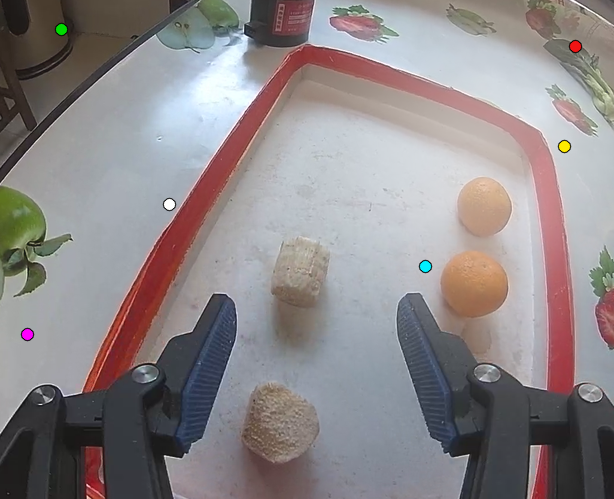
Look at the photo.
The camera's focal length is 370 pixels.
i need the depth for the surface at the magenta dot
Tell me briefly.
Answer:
I'd say 143 millimetres.
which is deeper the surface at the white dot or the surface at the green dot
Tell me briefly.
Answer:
The surface at the green dot is further away.
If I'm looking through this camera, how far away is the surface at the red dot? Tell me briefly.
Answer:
The camera is 389 millimetres from the surface at the red dot.
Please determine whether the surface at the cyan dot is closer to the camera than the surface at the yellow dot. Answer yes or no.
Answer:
Yes.
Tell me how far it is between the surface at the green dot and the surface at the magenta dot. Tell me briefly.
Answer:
Roughly 1964 millimetres.
